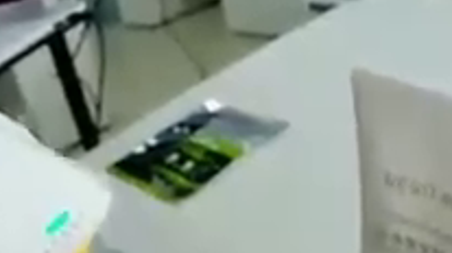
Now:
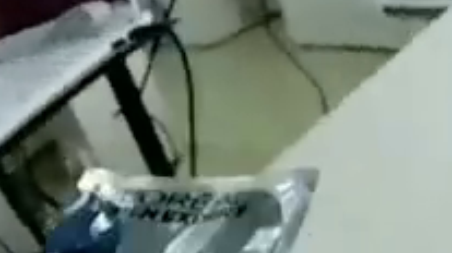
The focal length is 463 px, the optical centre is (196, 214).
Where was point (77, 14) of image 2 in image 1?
[33, 0]
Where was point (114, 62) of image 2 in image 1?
[55, 36]
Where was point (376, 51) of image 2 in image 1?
hidden
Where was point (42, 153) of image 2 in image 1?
out of view
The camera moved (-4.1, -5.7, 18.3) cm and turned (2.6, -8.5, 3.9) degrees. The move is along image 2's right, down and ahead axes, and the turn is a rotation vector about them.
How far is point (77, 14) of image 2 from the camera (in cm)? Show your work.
Same point in image 1: (33, 0)
Lens distortion: too large to triangulate
Estimated depth ≈ 39.6 cm
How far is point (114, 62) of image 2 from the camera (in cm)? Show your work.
Same point in image 1: (55, 36)
Lens distortion: too large to triangulate
Estimated depth ≈ 39.1 cm
